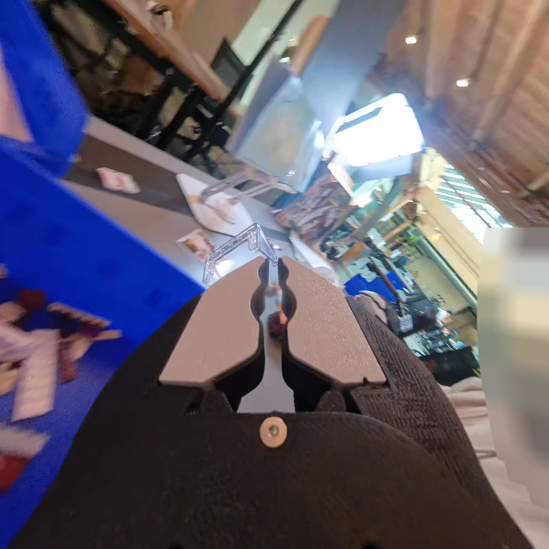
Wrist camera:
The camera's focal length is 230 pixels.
Find the distance between the spot at pixel (x=515, y=126) and the camera.
roughly 11.6 feet
Could you estimate how far the spot at pixel (x=95, y=106) is from the camera?
roughly 5.7 feet
Depth order question: does the spot at pixel (x=413, y=3) come after the spot at pixel (x=13, y=22) going away from the camera?
yes
I want to know how far the spot at pixel (x=236, y=208) is from the camera.
roughly 2.1 feet
How far off is the spot at pixel (x=380, y=260) from whoever took this picture?
roughly 13.8 feet
How much distance lies between the spot at pixel (x=236, y=208) and the spot at pixel (x=269, y=452), point to point?
roughly 2.1 feet
